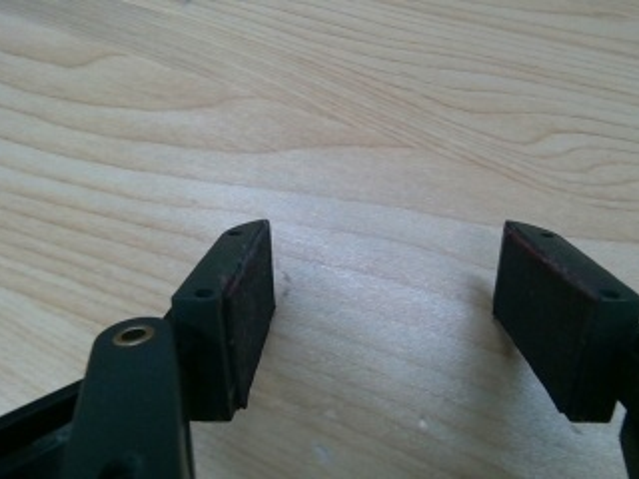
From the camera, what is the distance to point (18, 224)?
0.123 m

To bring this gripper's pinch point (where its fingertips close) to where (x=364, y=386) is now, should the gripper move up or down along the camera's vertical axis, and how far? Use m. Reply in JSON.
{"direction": "down", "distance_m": 0.030}

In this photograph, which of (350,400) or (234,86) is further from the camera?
(234,86)

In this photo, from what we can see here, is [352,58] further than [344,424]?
Yes

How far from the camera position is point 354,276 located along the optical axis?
110mm

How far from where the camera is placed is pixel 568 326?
66 mm

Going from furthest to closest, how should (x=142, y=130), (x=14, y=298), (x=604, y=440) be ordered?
(x=142, y=130) → (x=14, y=298) → (x=604, y=440)

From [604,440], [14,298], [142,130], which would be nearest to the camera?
[604,440]

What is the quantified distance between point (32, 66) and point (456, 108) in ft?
0.479

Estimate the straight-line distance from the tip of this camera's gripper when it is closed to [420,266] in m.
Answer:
0.011

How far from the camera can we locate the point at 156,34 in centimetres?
16.1

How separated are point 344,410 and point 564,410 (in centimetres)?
4.5

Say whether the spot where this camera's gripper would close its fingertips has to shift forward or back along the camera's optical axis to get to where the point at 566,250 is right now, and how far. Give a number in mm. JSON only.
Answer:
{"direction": "back", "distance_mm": 35}

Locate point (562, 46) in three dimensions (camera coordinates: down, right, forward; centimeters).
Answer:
(-7.0, 8.8, 15.0)

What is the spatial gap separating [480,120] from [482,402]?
0.086m

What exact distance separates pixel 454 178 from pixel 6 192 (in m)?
0.129

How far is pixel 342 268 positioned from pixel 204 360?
0.168 ft

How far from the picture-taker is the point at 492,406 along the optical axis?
0.093 metres

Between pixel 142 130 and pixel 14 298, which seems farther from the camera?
pixel 142 130

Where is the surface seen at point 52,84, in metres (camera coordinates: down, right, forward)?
(-0.052, -0.090, 0.150)

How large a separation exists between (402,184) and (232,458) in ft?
0.267

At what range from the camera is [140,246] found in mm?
118

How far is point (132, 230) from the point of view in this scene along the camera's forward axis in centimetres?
12.0

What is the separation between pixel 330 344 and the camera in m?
0.102

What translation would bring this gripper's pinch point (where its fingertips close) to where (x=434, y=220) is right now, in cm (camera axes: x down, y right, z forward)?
(-0.9, 1.6, 0.8)

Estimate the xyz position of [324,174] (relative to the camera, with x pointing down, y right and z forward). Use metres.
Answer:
(-0.019, 0.002, 0.126)

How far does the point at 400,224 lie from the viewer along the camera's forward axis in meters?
0.117
